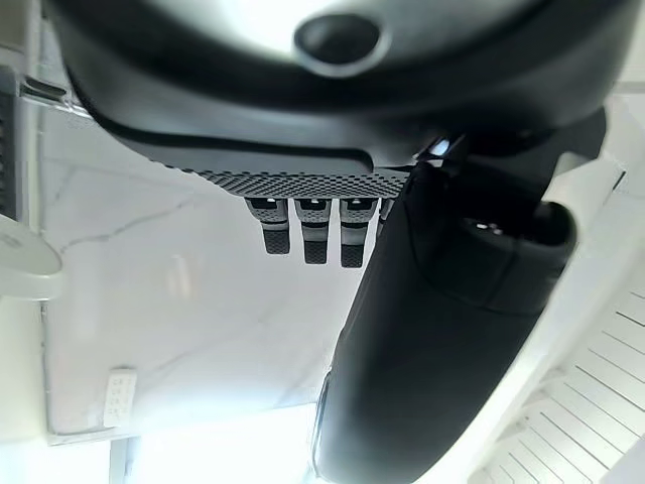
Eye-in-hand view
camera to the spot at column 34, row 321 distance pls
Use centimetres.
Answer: 65.1
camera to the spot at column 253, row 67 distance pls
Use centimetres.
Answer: 4.6
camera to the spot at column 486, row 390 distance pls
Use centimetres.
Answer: 6.4
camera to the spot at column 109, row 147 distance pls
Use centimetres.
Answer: 61.9
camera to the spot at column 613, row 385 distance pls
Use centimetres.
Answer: 167.9
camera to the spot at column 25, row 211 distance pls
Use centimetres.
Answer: 52.0
